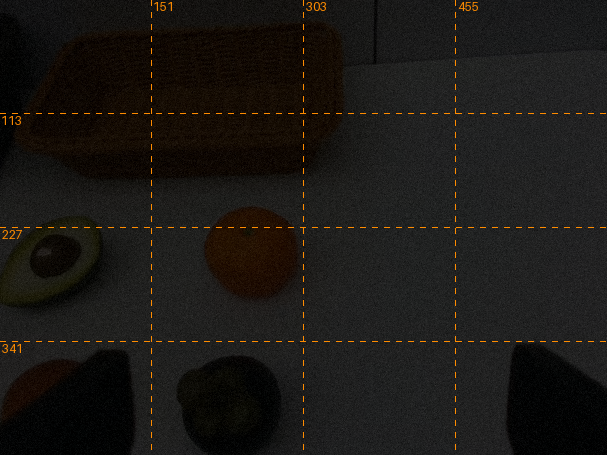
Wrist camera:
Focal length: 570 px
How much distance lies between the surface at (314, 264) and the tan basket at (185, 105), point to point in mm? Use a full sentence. The direct distance between the surface at (314, 264) and the tan basket at (185, 105) works out to 285 mm.
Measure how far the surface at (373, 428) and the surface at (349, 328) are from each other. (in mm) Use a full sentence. The surface at (349, 328) lies at a distance from the surface at (373, 428) of about 79 mm.
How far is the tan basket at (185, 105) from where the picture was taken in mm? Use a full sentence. The estimated depth of the tan basket at (185, 105) from the camera is 654 mm.
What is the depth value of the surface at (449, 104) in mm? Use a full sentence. The scene depth at the surface at (449, 104) is 606 mm.
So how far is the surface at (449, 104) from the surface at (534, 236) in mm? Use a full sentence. The surface at (534, 236) lies at a distance from the surface at (449, 104) of about 194 mm.
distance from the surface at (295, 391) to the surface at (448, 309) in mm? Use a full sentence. The vector from the surface at (295, 391) to the surface at (448, 309) has a length of 131 mm.
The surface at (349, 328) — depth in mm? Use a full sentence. The distance from the camera to the surface at (349, 328) is 432 mm.
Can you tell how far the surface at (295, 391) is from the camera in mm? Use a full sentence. The surface at (295, 391) lies at roughly 402 mm from the camera.
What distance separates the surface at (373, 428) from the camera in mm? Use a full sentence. The camera sees the surface at (373, 428) at a depth of 379 mm.
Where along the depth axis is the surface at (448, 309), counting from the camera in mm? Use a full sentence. Measured from the camera, the surface at (448, 309) is 435 mm away.
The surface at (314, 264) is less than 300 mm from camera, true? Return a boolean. False
